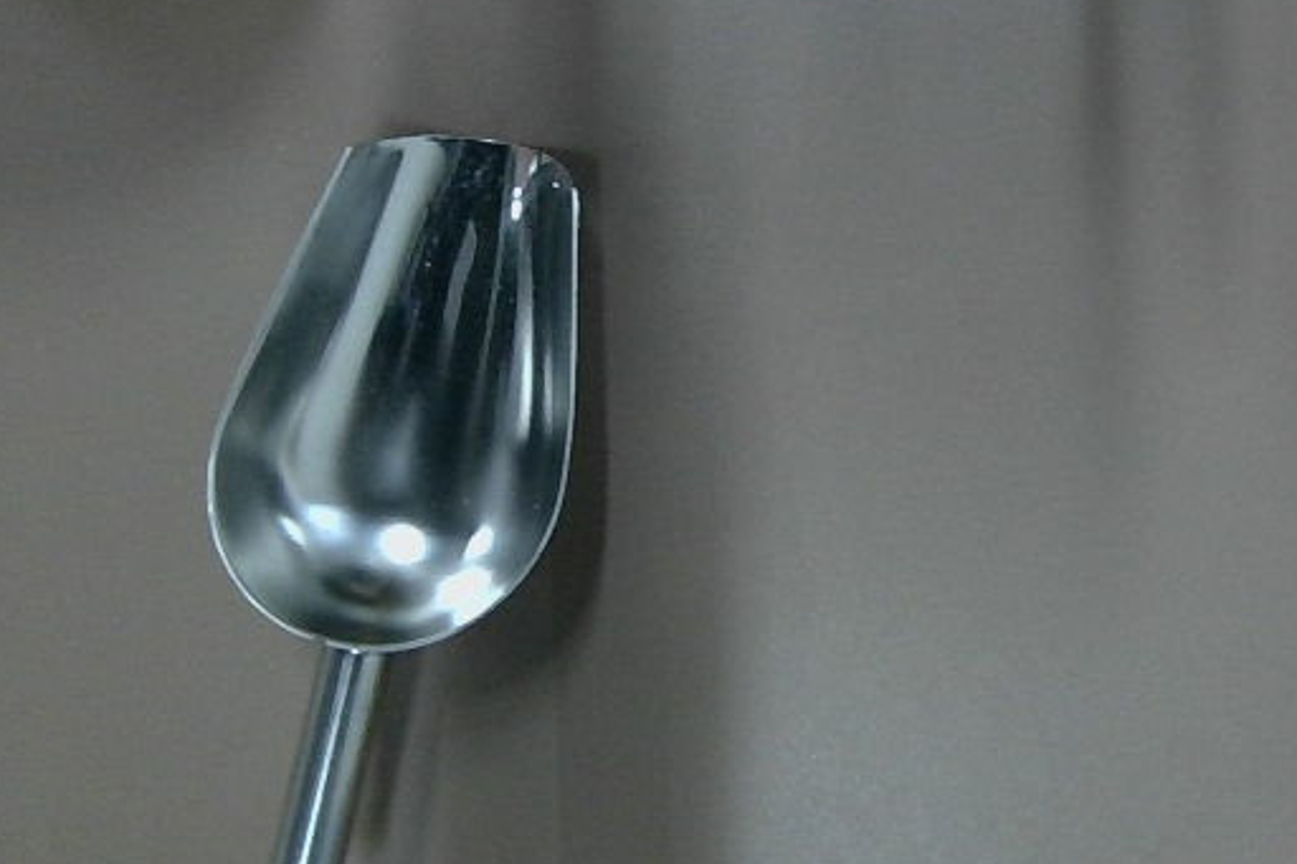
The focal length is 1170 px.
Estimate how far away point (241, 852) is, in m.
0.312
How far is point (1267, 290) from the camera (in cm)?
29.4
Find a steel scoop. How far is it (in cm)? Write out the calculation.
Location: (404, 401)
Opposite edges: (208, 468), (503, 602)
Size in the image = √((503 − 208)² + (602 − 468)²) = 324 px
Actual size ≈ 7.6 cm
Depth = focal length × actual size / size in the image = 1170 × 7.6 / 324 = 27.4 cm
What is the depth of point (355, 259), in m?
0.284
